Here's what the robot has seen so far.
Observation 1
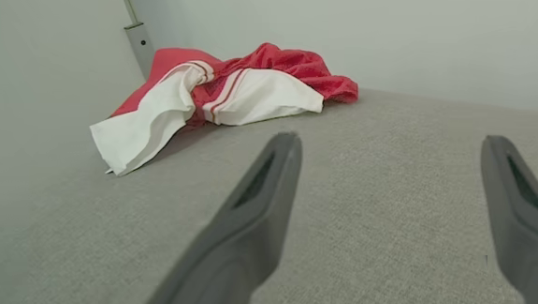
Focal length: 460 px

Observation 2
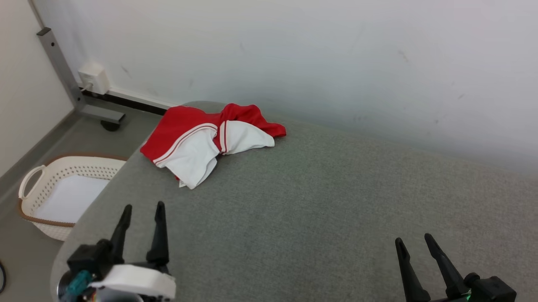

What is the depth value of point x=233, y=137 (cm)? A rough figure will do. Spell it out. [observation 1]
fifty centimetres

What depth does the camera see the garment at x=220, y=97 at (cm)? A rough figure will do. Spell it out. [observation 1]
forty-seven centimetres

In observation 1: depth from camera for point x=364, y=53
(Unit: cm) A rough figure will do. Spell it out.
seventy-seven centimetres

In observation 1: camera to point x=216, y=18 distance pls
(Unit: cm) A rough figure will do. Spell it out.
one hundred centimetres

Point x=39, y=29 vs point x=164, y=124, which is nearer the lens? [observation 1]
point x=164, y=124

